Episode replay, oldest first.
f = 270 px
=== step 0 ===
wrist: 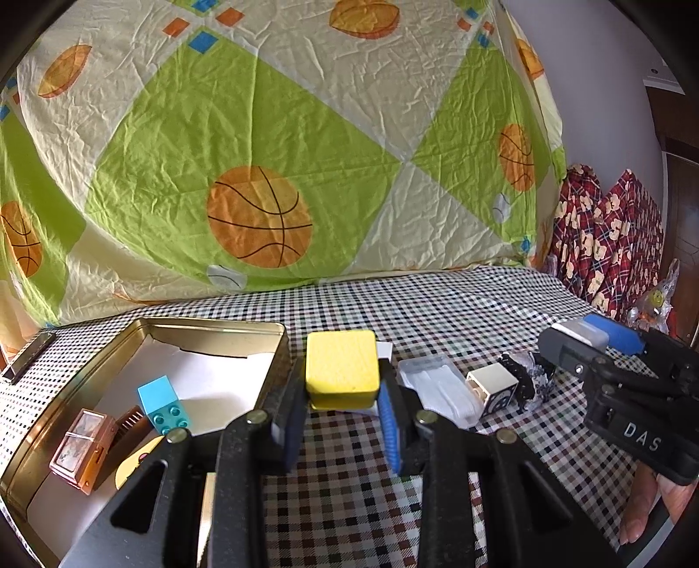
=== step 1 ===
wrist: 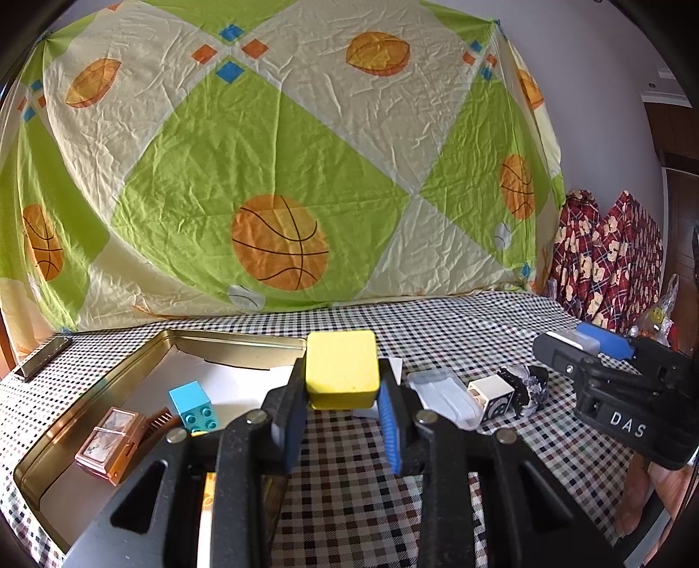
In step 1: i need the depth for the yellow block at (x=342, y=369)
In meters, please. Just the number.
0.104
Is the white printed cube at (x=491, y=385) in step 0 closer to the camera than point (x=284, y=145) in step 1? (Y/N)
Y
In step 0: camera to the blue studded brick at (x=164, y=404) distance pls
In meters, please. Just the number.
0.161
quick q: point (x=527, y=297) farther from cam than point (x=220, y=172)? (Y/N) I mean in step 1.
Y
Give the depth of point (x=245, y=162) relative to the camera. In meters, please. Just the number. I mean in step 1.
0.352
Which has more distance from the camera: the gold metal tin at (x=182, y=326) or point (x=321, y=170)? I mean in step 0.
point (x=321, y=170)
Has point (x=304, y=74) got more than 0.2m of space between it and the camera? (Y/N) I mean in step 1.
Y
